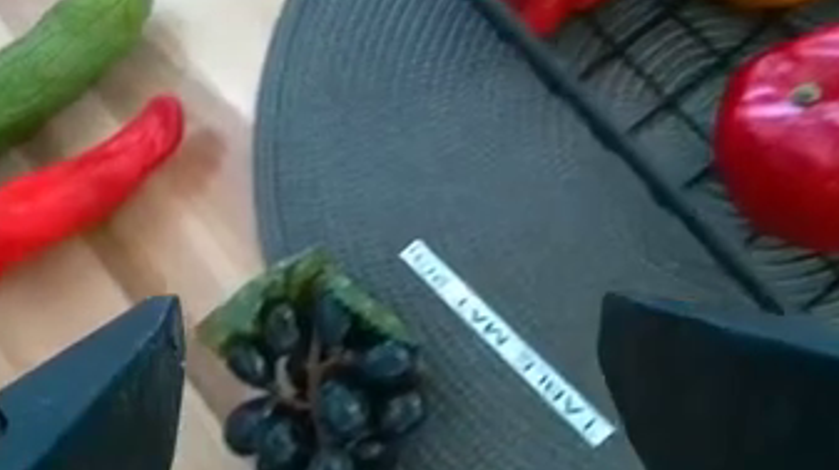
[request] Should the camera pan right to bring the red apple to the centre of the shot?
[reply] Yes.
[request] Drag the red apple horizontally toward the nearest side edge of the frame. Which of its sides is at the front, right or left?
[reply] Right.
